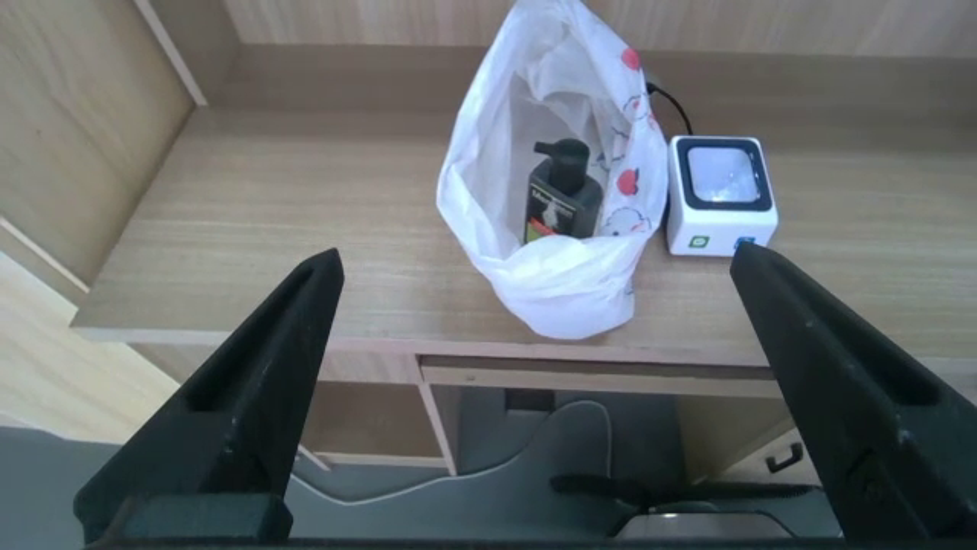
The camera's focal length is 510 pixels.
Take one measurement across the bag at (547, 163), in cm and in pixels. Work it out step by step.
Physical span: about 20.7 cm
Edges: (453, 136), (664, 198)
Span in the image = sqrt((664 - 453)^2 + (198 - 136)^2) = 220 px
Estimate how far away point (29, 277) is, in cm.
48.2
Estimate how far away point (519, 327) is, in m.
0.466
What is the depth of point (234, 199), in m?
0.558
